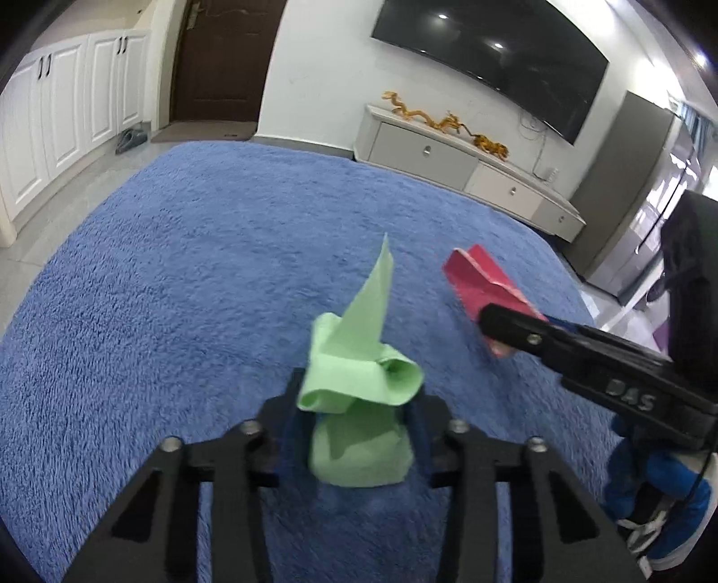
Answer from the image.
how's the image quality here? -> Bright indoor light, slightly soft, wide-angle distortion
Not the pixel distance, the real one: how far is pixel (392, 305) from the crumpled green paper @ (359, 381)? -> 9.9 centimetres
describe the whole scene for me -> A black gripper is in the foreground with a piece of folded green paper between its jaws, over a blue carpeted surface. On the right, a second black gripper with a blue-gloved hand near it is by a piece of red paper. Behind are white cabinets, a dark brown door, a low console with a gold dragon-like ornament, a wall-mounted TV and a tall grey appliance.
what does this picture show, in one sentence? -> A wrist-camera view of a black gripper at a piece of crumpled green paper, with another gripper near some red paper, in a room with a blue carpet.
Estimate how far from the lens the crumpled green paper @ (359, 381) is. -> 8.9 centimetres
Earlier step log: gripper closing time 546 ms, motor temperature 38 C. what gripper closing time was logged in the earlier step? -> The logged gripper closing time was 546 ms.
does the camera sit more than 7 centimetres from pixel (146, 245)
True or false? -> true
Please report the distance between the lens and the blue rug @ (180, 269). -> 15.4 centimetres
